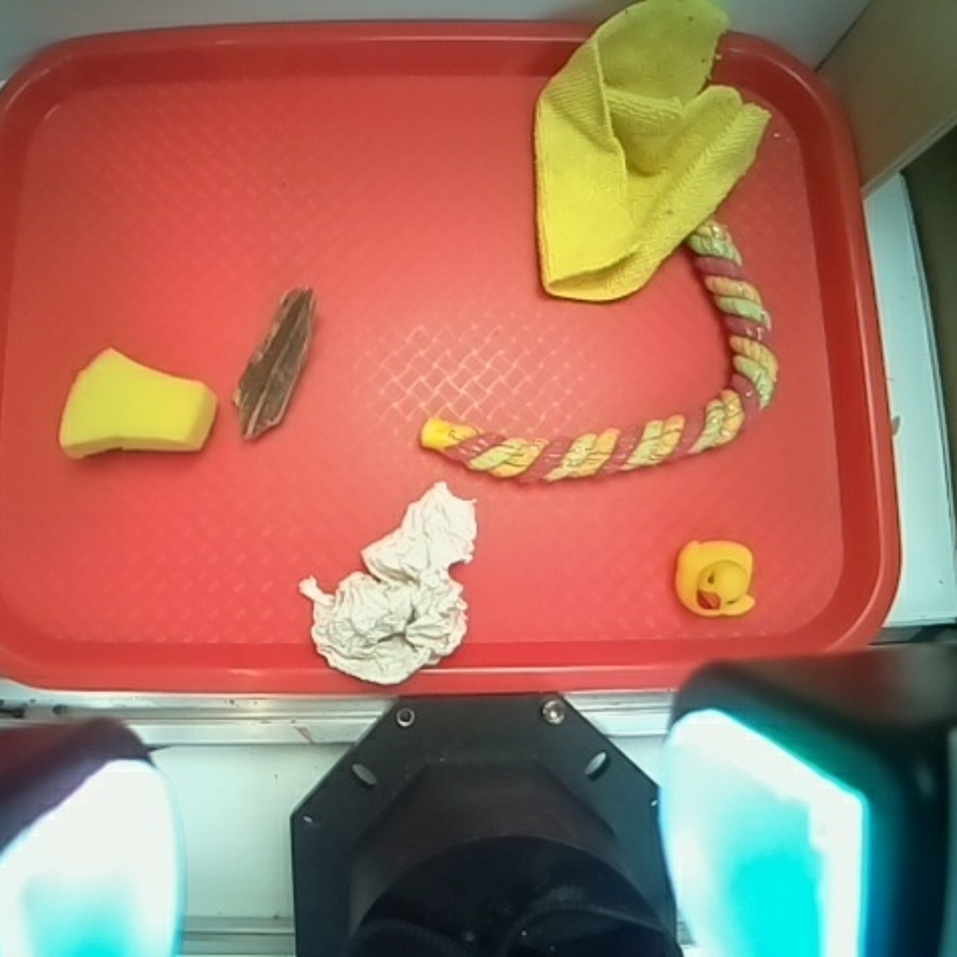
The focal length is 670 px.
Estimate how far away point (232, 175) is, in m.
0.306
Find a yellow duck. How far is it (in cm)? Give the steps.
Location: (712, 571)
Edges: (715, 541), (715, 616)
Size in pixels = 616 - 541 = 75 px
Physical size ≈ 3.1 cm
Depth = focal length · physical size / size in pixels = 670 · 3.1 / 75 = 27.7 cm
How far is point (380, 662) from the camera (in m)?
0.272
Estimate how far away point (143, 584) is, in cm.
28.9
